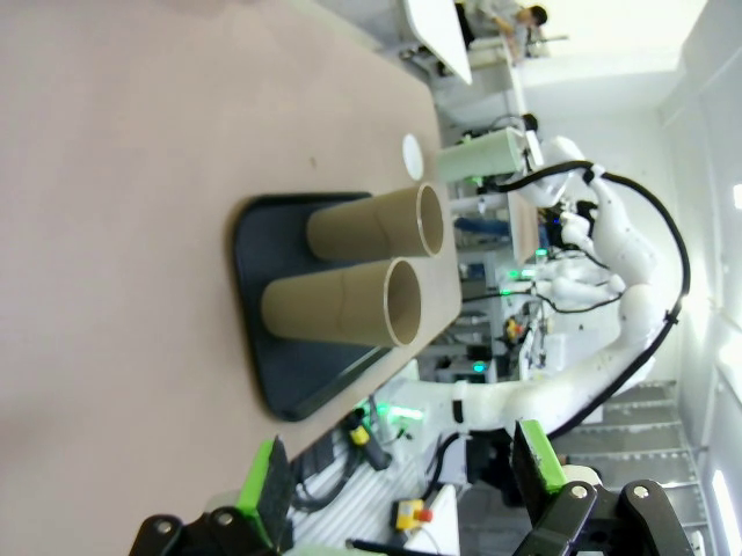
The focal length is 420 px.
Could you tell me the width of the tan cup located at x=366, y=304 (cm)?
7.0
